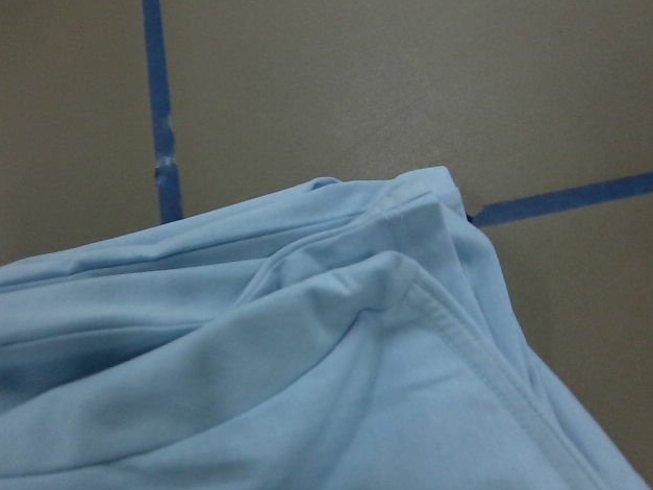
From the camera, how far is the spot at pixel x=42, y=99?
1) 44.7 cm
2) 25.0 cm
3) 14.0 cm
2
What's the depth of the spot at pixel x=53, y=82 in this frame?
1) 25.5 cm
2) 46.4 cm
1
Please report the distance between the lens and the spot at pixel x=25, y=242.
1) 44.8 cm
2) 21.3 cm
2
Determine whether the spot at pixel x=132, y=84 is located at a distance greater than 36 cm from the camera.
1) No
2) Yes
1
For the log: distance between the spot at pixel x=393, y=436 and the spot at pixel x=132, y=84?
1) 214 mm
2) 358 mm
1
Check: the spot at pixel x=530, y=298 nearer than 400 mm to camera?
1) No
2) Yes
2
